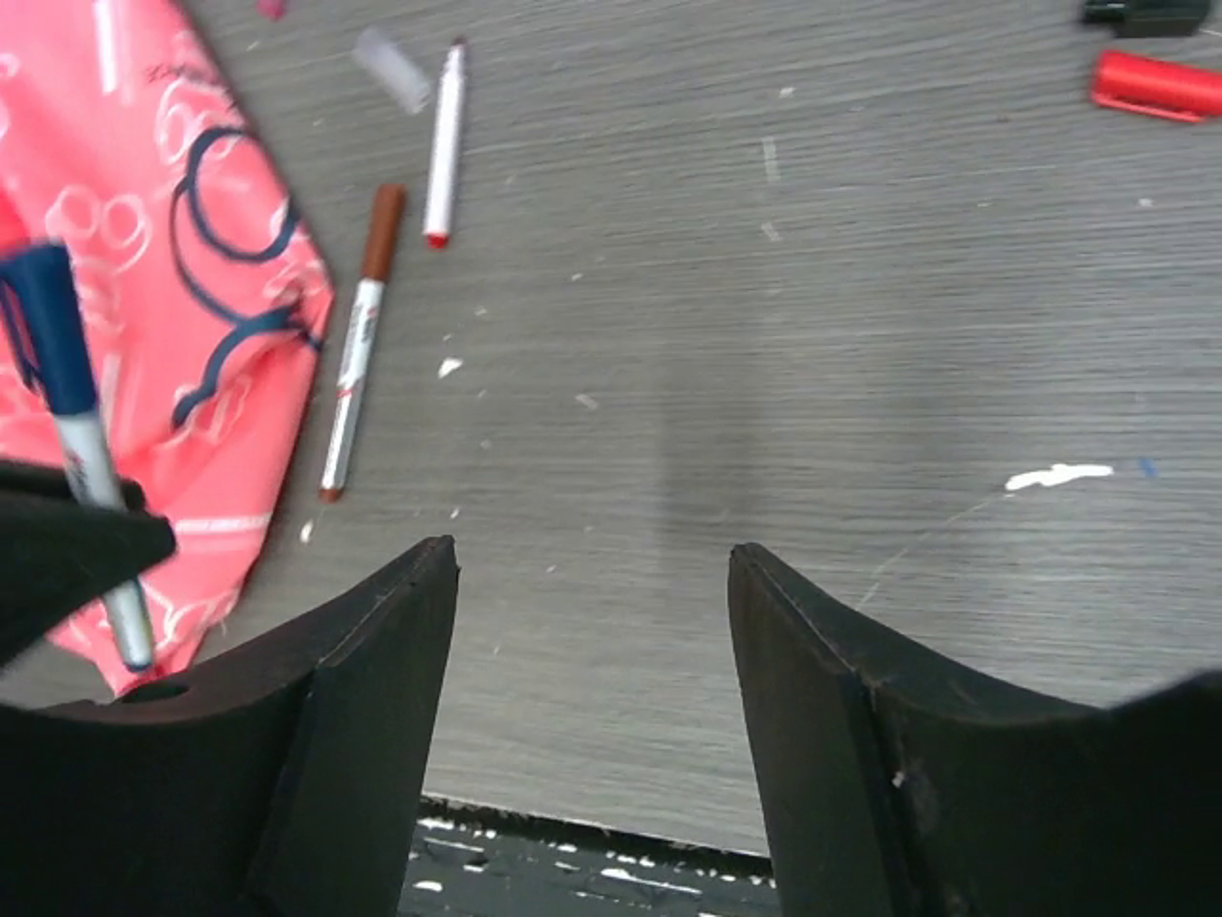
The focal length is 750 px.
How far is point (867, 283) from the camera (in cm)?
26.8
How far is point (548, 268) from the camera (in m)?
0.307
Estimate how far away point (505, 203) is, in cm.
31.2
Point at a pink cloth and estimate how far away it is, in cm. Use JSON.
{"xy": [134, 163], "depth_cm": 33.8}
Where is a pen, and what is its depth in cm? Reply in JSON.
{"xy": [392, 195], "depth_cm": 31.9}
